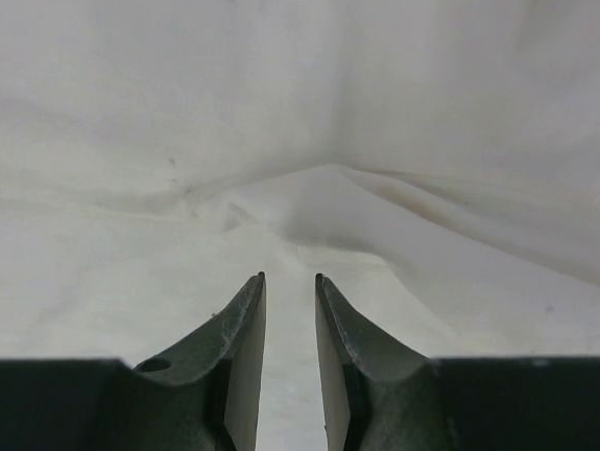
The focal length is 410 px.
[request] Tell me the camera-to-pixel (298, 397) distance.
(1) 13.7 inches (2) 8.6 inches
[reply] 2
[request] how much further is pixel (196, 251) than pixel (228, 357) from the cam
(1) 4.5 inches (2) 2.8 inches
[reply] 1
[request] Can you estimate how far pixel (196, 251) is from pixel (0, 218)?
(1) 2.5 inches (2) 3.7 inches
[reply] 2
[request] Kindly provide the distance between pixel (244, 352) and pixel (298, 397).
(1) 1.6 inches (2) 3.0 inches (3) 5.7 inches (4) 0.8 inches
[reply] 3
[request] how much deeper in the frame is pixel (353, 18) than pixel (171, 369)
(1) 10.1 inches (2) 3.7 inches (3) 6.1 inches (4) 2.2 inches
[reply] 2
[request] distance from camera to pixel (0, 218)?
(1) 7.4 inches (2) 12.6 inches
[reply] 1
